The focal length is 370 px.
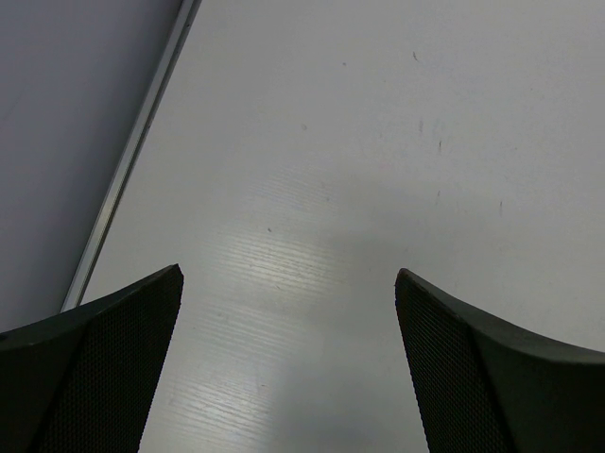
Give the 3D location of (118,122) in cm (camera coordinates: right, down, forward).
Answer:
(-19.1, -11.2, 38.4)

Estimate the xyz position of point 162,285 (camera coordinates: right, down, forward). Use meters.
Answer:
(-0.048, 0.020, 0.129)

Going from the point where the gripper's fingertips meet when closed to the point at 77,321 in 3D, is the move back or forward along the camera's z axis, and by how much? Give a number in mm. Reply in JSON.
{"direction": "back", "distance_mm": 61}

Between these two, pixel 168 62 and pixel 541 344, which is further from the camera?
pixel 168 62

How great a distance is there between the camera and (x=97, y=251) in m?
0.361

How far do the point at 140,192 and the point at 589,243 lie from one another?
450 millimetres

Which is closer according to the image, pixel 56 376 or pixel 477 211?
pixel 56 376

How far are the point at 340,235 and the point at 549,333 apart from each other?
215mm

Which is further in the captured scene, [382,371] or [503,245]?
[503,245]

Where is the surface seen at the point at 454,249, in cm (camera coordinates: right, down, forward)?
(14.9, 2.0, 35.9)

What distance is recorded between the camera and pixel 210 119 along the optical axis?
1.282 ft

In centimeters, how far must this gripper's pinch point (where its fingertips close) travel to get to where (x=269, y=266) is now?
20.7

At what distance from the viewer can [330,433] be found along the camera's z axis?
1.049 feet

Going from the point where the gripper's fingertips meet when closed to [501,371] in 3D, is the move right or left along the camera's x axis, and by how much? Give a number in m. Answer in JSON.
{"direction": "right", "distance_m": 0.043}

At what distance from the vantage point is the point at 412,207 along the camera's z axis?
1.212 feet

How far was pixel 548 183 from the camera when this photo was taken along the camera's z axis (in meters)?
0.376

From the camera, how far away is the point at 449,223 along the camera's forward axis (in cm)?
36.6

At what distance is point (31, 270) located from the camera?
1.054ft

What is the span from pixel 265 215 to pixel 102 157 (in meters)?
0.177

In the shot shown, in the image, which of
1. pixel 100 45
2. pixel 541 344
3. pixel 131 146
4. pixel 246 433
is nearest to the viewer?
pixel 541 344

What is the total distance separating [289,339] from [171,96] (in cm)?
28.2

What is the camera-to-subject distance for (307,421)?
12.68 inches

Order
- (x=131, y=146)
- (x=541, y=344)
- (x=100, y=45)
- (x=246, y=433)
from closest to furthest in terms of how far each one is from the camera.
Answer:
(x=541, y=344) < (x=246, y=433) < (x=100, y=45) < (x=131, y=146)

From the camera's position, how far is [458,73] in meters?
0.406

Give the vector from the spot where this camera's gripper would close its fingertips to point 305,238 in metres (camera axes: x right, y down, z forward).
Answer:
(0.010, -0.009, 0.212)

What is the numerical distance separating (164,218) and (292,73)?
0.208m

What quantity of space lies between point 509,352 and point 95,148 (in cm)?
39.5
